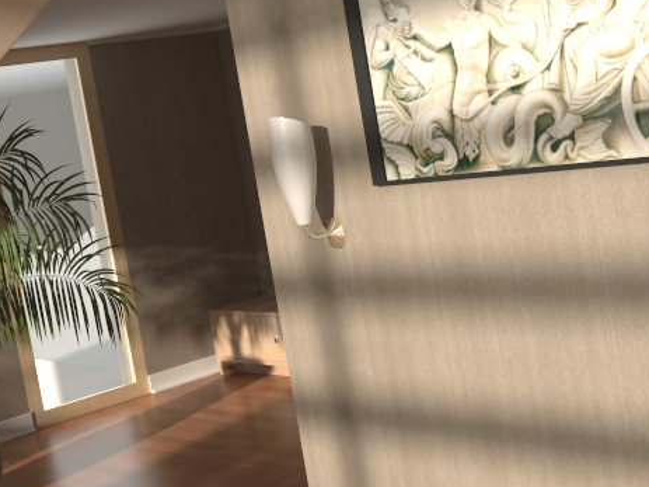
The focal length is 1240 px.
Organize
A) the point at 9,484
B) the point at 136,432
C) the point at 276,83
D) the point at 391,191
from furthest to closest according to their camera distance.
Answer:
the point at 136,432 → the point at 9,484 → the point at 276,83 → the point at 391,191

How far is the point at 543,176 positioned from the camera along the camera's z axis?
2.62 m

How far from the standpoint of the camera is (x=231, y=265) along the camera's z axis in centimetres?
890

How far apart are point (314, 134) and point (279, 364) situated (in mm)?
5096

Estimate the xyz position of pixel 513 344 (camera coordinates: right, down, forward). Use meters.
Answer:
(0.42, 0.22, 2.78)

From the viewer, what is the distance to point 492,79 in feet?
8.70

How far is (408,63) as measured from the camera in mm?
2829

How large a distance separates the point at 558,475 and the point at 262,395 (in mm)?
5162

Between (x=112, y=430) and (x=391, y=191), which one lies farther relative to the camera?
(x=112, y=430)

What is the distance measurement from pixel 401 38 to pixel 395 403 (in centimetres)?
91

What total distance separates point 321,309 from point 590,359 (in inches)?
33.7

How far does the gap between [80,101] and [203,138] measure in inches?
39.1

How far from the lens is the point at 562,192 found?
2.59 metres

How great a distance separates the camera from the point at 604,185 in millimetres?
2507

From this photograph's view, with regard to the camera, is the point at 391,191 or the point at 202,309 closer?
the point at 391,191

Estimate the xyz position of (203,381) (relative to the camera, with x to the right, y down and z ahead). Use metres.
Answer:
(-0.83, 0.94, 8.54)

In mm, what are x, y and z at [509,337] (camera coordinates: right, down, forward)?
(411, 209, 2782)

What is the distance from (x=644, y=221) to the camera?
245 cm

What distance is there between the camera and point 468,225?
281 centimetres

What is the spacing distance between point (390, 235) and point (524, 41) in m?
0.64

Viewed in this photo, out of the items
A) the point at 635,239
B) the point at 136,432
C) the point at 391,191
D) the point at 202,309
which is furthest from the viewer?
the point at 202,309

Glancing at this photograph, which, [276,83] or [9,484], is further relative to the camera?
[9,484]

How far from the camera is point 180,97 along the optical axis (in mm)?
8648
